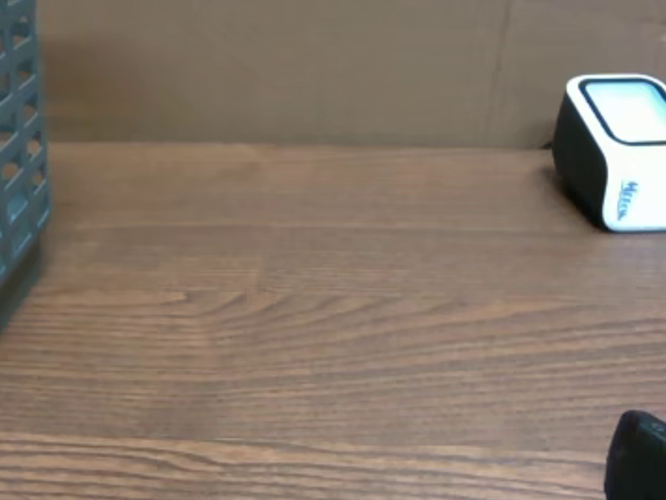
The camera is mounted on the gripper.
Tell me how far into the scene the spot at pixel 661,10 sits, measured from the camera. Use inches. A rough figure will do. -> 22 inches
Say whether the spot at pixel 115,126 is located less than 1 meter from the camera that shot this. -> yep
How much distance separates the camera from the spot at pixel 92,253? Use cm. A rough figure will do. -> 44 centimeters
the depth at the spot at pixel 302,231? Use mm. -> 474 millimeters
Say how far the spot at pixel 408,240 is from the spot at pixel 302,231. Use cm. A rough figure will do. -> 8 centimeters
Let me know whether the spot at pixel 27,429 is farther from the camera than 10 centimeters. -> yep
